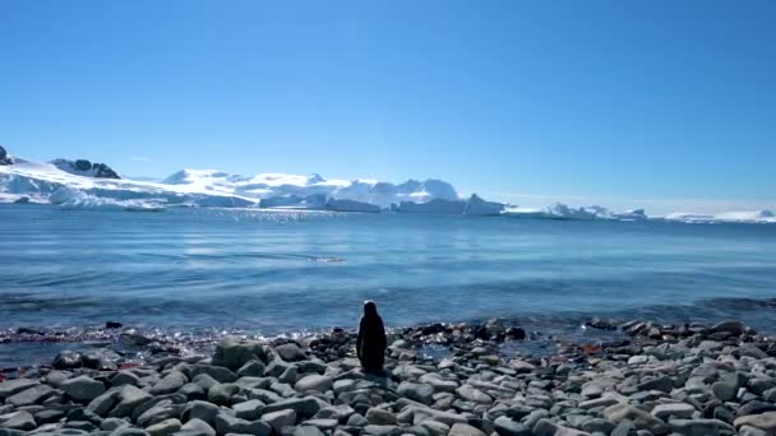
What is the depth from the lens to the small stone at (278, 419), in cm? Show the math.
Opposite edges: (261, 420), (296, 412)
True size parallel to the image plane: about 39.6 cm
Size in the image = sqrt((296 - 261)^2 + (420 - 412)^2) = 36 px
Focal length: about 640 px
Distance from the camera = focal length * true size / size in the image = 640 * 39.6 / 36 = 704.0 cm
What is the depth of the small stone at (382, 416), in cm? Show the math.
Opposite edges: (364, 416), (396, 418)
True size parallel to the image plane: about 36.6 cm
Size in the image = sqrt((396 - 364)^2 + (418 - 416)^2) = 32 px
Distance from the camera = focal length * true size / size in the image = 640 * 36.6 / 32 = 732.0 cm
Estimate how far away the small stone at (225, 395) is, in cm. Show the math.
Opposite edges: (207, 391), (239, 391)
True size parallel to the image plane: about 39.3 cm
Size in the image = 239 - 207 = 32 px
Distance from the camera = focal length * true size / size in the image = 640 * 39.3 / 32 = 786.0 cm
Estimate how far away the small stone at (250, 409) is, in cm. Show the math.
Opposite edges: (234, 414), (265, 405)
True size parallel to the image plane: about 37.2 cm
Size in the image = sqrt((265 - 234)^2 + (414 - 405)^2) = 32 px
Distance from the camera = focal length * true size / size in the image = 640 * 37.2 / 32 = 744.0 cm
